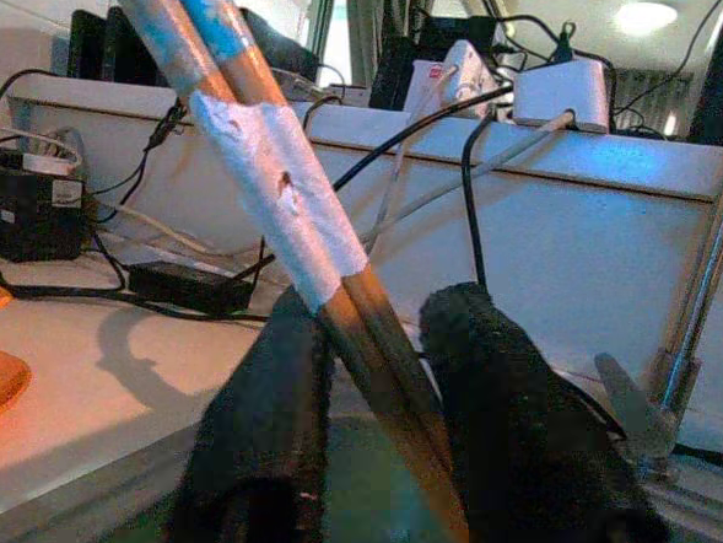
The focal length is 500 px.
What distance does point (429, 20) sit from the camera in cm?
50.2

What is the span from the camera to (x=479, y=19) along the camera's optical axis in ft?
1.575

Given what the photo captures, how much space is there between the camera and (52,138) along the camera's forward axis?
69.7 centimetres

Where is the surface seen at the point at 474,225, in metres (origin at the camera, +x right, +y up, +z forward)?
(0.084, 0.034, 0.370)

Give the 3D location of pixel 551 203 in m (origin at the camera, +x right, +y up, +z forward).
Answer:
(0.156, 0.056, 0.405)

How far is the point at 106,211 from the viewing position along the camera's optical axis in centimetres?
64.5

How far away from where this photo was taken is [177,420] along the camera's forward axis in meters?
0.316

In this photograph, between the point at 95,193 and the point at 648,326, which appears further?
the point at 95,193

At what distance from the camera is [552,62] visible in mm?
386

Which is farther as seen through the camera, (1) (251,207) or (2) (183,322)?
(2) (183,322)

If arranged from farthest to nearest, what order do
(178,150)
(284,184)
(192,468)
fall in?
(178,150)
(284,184)
(192,468)

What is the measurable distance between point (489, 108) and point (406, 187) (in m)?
0.104

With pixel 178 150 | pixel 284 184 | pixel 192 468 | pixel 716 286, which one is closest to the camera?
pixel 192 468

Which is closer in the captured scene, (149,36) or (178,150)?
(149,36)

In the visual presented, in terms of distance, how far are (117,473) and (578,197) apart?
1.221ft

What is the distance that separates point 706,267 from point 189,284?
18.11 inches

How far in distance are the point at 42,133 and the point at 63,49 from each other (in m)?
0.159

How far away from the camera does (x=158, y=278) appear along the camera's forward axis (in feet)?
1.768

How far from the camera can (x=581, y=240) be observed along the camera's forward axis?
398 millimetres

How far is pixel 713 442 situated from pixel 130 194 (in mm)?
662

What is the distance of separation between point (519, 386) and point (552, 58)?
1.293ft

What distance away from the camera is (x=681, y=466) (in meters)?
0.370

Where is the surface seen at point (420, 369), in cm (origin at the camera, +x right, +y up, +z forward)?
(1.1, -1.9, 9.7)
